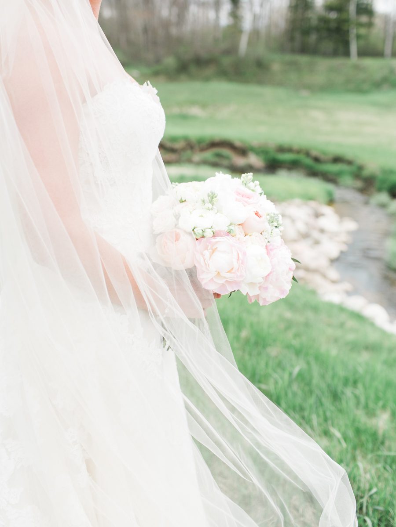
How far back from the lens is the pink peony near (276, 275)? Answer in a sentence. From where the picture was taken, the pink peony near (276, 275) is about 4 feet away.
What's the camera depth reading for the spot at (18, 33)? Answer in a sentence. From where the picture was taken, the spot at (18, 33) is about 4 feet away.
The bridal bouquet — depth? Answer in a sentence. The estimated depth of the bridal bouquet from the camera is 4 feet.
what is distance of the spot at (203, 315) to the camera
Answer in a sentence. The z-distance from the camera to the spot at (203, 315) is 4 feet.
How far away does the white ranunculus near (255, 268) sit from the point where this was shot? Answer in a sentence. From the lens, the white ranunculus near (255, 268) is about 4 feet away.
